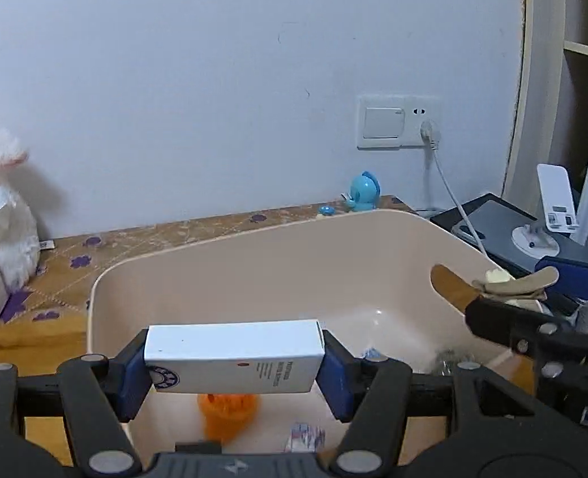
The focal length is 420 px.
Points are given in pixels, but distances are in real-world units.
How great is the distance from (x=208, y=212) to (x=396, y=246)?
0.332 m

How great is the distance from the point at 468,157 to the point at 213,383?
782mm

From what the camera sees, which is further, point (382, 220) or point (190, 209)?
point (190, 209)

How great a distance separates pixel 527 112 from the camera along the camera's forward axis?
2.501ft

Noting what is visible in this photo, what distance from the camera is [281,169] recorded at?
0.649 metres

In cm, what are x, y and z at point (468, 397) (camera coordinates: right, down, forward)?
(3.9, 3.4, 8.3)

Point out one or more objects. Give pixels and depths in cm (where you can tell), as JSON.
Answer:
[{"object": "beige plastic tub", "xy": [292, 259], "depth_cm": 37.5}, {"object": "hair clip", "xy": [528, 284], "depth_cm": 18.6}, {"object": "wooden table", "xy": [55, 327], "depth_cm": 39.2}, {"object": "white phone stand", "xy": [556, 208], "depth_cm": 59.1}, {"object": "cable", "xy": [446, 183]}, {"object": "small white box", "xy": [233, 365], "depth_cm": 12.5}]

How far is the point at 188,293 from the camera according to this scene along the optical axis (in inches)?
13.36

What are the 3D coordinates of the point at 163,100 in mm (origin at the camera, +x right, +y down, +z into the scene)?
(-173, -189, 533)

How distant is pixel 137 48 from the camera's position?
485 millimetres

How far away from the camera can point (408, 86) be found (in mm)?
661

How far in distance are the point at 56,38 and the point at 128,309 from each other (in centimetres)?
37.9

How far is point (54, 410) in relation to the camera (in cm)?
8.3

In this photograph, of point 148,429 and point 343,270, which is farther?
point 343,270

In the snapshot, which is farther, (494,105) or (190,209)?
(494,105)

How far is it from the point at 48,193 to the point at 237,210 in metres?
0.289

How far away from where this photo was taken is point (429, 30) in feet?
2.049

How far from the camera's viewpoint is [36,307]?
1.369 ft
